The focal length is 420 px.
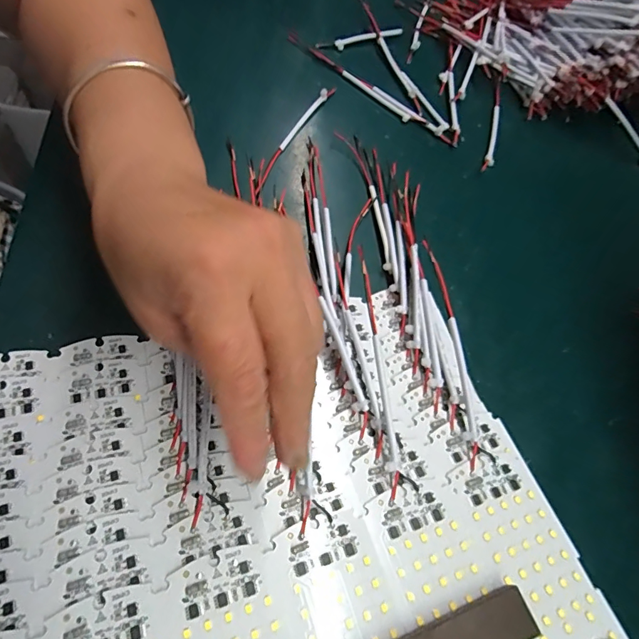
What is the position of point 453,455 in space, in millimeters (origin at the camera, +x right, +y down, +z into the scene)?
(75, 76, 244)

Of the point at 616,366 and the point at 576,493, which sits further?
the point at 616,366

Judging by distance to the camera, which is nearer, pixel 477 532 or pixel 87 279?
pixel 477 532

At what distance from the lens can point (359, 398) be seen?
0.243m

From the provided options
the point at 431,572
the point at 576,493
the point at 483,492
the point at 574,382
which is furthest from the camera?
the point at 574,382

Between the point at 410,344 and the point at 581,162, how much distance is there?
30.1cm

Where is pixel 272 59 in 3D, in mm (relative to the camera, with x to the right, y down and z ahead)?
(-44, -241, 388)

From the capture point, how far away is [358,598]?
0.645 feet

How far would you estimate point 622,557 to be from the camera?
0.270 metres

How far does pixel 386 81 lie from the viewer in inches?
15.61

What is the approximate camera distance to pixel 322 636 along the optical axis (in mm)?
185

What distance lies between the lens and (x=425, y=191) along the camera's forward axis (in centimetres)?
35.9

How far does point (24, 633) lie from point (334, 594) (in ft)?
0.434

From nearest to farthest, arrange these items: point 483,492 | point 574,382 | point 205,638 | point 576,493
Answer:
point 205,638
point 483,492
point 576,493
point 574,382

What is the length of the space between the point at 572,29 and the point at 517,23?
51 millimetres

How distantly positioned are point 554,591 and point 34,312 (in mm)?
318

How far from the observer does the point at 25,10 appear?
233 millimetres

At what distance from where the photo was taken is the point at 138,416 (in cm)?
22.5

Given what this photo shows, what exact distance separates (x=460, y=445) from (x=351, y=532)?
80mm

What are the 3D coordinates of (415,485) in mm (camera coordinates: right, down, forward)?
(50, 88, 228)

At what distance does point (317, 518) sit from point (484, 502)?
9.1cm

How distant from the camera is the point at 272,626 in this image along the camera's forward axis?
0.183 m
